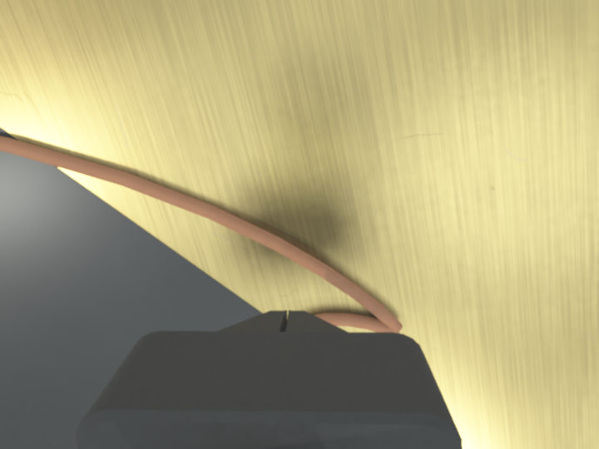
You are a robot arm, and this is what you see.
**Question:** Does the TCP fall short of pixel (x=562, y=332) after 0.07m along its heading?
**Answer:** no

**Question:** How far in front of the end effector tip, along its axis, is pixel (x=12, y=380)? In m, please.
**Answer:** 0.032

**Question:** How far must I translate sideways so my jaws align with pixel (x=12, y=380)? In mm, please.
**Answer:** 165 left

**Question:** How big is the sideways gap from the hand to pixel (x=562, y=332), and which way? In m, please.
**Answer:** 0.148 right

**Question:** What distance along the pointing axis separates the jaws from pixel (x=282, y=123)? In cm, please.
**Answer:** 3.4

